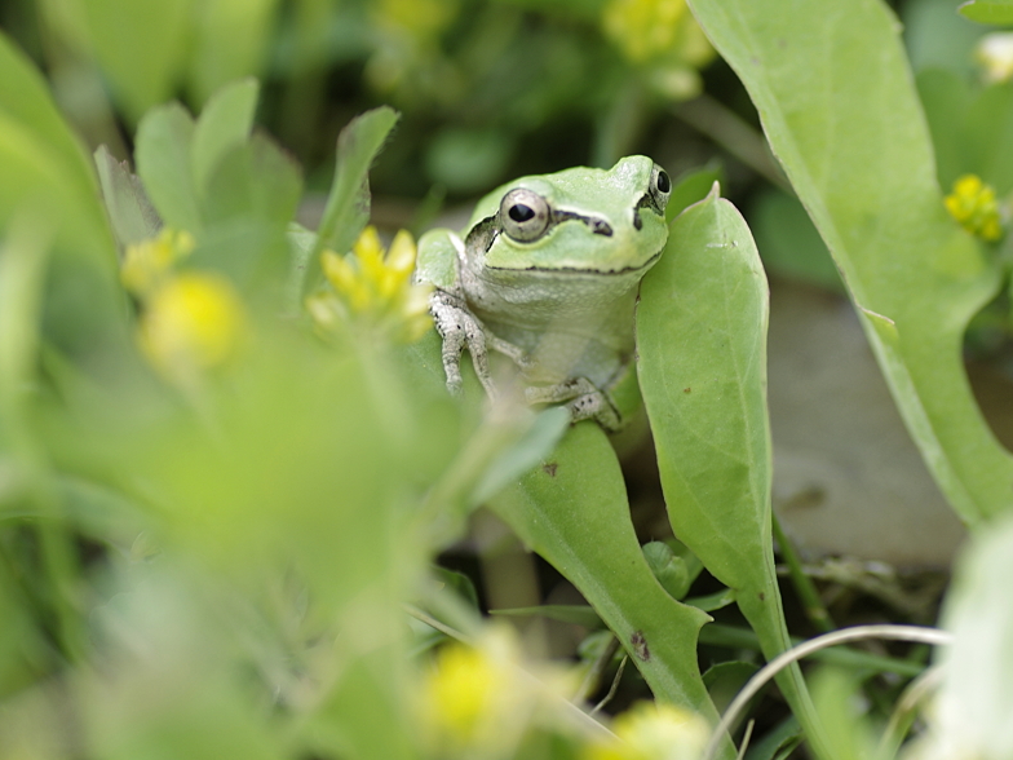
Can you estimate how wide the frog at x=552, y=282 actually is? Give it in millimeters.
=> 13 millimeters
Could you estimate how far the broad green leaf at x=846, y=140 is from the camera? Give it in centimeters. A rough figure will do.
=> 11 centimeters
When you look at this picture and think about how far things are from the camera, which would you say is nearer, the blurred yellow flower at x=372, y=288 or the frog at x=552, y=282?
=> the blurred yellow flower
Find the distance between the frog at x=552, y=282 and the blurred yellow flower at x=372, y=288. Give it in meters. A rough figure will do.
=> 0.02 meters
